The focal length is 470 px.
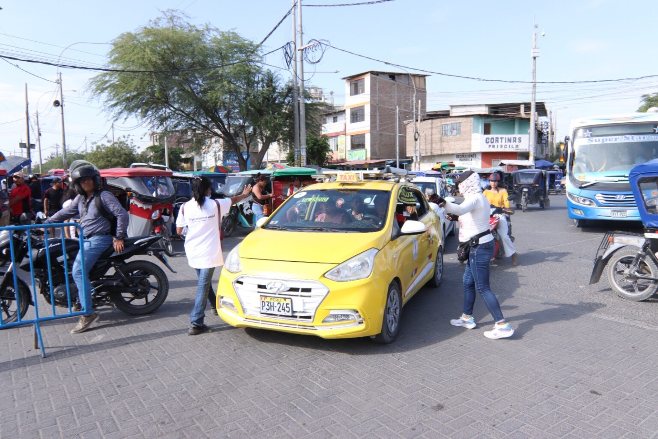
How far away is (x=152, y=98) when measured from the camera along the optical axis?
2384cm

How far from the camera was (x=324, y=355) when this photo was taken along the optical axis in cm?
450

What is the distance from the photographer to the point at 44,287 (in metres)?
5.32

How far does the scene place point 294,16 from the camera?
1947cm

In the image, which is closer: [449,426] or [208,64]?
[449,426]

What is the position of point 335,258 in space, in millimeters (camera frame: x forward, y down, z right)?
(4484, 369, 59)

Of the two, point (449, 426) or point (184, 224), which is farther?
point (184, 224)

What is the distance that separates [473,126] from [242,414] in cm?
4222

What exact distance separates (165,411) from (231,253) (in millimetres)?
1868

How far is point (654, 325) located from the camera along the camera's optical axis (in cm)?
534

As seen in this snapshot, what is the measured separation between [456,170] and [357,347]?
3478 cm

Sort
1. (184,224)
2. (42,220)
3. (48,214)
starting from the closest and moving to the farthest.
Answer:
(184,224) → (42,220) → (48,214)

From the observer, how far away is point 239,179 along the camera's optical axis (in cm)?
1429

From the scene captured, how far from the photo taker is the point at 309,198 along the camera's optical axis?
5.98 m

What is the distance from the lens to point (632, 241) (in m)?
6.20

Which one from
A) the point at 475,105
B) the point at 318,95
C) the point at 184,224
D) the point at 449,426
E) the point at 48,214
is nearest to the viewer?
the point at 449,426

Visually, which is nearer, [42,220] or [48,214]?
[42,220]

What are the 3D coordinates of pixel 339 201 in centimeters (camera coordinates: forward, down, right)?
(576, -22, 13)

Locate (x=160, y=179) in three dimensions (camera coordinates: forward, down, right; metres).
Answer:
(11.05, -0.94, -3.98)

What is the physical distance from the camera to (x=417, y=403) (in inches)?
140

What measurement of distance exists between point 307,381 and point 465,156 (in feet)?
139

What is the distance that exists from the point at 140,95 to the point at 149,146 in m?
37.0

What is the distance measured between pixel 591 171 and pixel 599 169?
0.18m
